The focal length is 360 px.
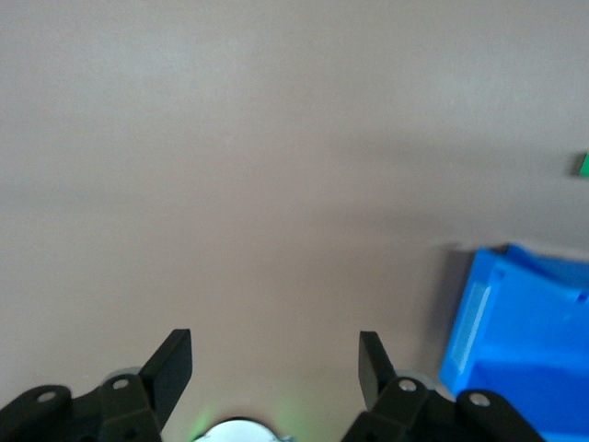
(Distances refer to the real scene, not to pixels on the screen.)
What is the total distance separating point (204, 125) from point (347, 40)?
21.1 cm

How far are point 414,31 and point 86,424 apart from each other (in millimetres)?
494

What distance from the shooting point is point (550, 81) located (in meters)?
0.458

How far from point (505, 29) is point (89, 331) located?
0.739 metres

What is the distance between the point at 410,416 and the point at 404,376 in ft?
0.072

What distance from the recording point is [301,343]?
0.578 metres

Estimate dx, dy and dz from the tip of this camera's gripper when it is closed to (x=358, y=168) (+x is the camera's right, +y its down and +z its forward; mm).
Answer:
(94, -139, 324)

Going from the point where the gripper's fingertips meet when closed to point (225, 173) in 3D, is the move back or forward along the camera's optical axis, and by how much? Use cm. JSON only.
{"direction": "forward", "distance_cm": 32.6}

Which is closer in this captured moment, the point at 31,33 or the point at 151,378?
the point at 151,378

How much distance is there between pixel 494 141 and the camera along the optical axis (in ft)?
1.571

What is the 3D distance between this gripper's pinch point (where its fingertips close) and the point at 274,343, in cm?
43.6

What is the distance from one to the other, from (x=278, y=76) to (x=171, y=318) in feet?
1.298

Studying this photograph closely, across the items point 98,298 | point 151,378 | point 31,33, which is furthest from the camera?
point 98,298

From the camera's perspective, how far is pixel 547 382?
0.581 metres

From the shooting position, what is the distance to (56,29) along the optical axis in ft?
1.421

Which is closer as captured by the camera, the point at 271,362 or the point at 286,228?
the point at 286,228

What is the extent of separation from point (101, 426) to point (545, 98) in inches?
22.55

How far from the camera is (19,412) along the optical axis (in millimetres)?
95

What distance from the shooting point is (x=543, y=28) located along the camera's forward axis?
440 mm

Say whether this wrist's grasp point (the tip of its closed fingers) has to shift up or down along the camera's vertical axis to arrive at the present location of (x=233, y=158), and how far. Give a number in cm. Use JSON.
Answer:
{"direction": "up", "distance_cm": 15.2}

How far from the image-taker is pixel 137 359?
590 mm

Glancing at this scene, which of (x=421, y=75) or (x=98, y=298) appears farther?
(x=98, y=298)

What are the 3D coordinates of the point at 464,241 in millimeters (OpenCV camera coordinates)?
(246, 25, 523)

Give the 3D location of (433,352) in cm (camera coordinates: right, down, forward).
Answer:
(22.3, 21.0, 58.4)

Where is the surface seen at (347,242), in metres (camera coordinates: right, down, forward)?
(0.073, 0.026, 0.523)

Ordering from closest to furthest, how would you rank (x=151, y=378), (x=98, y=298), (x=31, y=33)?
(x=151, y=378) < (x=31, y=33) < (x=98, y=298)

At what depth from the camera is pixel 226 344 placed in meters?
0.580
